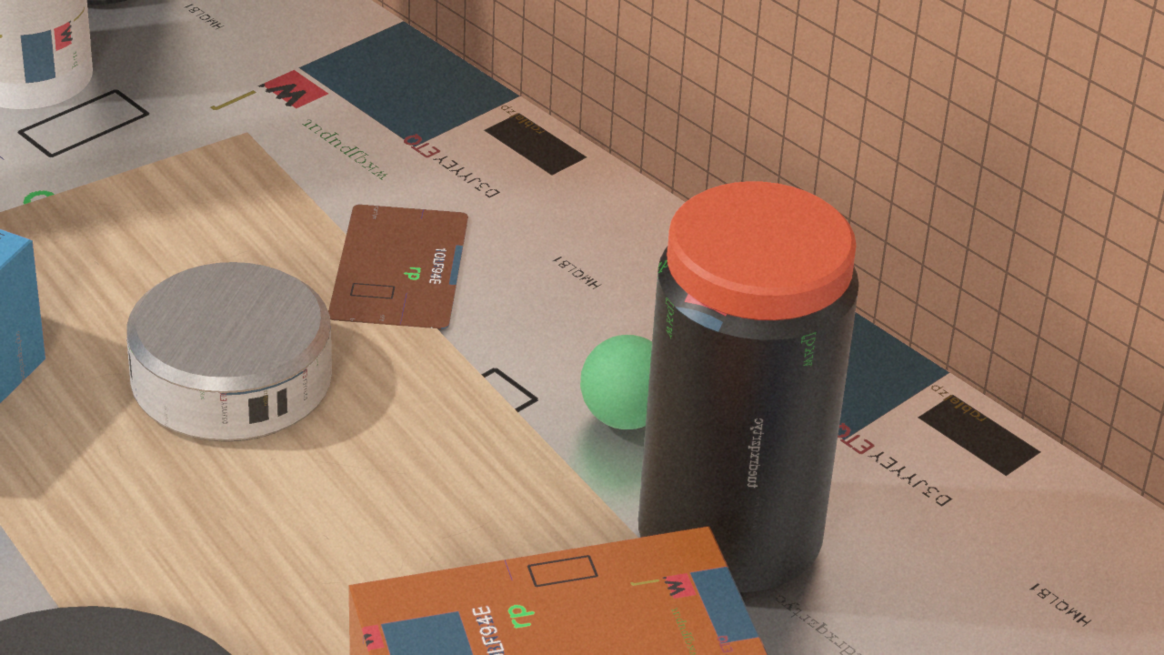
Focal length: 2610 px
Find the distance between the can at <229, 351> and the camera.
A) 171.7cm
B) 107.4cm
B)
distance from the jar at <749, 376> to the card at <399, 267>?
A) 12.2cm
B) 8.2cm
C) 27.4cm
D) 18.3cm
C)
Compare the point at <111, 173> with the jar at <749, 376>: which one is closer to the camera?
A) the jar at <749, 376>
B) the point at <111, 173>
A)
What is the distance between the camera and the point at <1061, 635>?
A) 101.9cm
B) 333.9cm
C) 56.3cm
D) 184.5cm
A)
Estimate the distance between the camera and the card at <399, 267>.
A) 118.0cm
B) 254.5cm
A)
